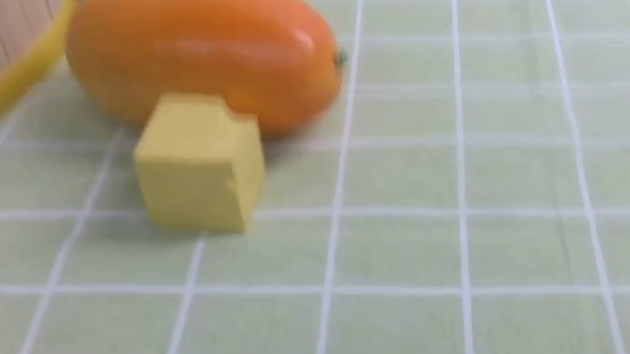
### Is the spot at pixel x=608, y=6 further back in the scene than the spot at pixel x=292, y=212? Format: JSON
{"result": true}

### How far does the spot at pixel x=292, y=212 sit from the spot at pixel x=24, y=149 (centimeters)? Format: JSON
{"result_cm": 12.3}

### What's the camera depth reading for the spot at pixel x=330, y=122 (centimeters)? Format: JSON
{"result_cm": 35.8}

